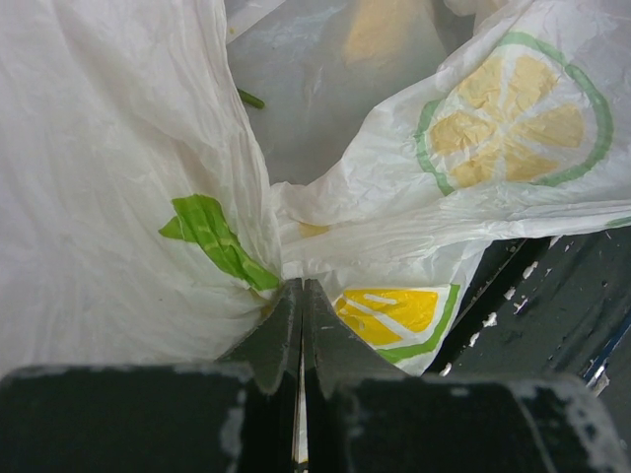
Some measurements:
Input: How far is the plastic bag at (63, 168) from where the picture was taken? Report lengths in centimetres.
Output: Around 14.5 cm
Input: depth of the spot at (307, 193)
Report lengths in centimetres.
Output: Around 14.3 cm
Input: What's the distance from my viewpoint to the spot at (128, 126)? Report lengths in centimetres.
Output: Around 14.2 cm
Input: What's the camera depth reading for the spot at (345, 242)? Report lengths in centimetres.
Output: Around 14.3 cm
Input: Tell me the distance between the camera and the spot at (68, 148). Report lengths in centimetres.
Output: Around 14.4 cm
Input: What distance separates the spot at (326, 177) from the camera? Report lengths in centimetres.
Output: Around 14.0 cm
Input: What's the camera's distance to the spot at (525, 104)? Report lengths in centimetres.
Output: Around 14.0 cm
